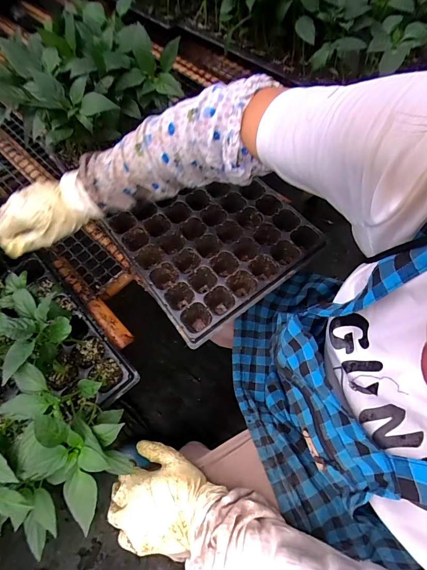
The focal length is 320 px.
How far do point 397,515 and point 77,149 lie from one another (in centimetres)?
66.8

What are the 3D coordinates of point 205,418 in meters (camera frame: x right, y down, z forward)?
(-0.021, 0.348, 0.830)

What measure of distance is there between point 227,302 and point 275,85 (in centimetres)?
29.1

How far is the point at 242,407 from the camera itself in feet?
1.682

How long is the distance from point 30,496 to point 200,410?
54.9 centimetres

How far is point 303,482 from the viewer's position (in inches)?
15.57

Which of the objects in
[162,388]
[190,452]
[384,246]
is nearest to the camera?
[384,246]

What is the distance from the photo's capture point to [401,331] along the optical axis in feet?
0.841

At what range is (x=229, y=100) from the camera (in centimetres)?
31.8

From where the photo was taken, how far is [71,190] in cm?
38.9

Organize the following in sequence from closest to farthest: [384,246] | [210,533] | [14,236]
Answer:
[384,246] → [210,533] → [14,236]

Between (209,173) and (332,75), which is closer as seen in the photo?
(209,173)

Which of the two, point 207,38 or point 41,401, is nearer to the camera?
point 41,401

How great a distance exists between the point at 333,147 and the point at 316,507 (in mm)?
400

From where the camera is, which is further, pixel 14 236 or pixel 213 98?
pixel 14 236

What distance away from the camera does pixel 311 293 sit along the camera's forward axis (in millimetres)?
546

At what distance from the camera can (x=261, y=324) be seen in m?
0.560

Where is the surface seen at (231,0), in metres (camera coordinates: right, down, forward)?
(0.035, -0.550, 0.616)

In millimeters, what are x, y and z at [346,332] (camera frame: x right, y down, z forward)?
(139, 50, 334)

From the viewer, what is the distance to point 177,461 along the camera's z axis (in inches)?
14.77

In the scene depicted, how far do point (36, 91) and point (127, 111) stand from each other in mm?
129

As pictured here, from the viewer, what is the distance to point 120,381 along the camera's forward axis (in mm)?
431

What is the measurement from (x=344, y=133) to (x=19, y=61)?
0.481 m
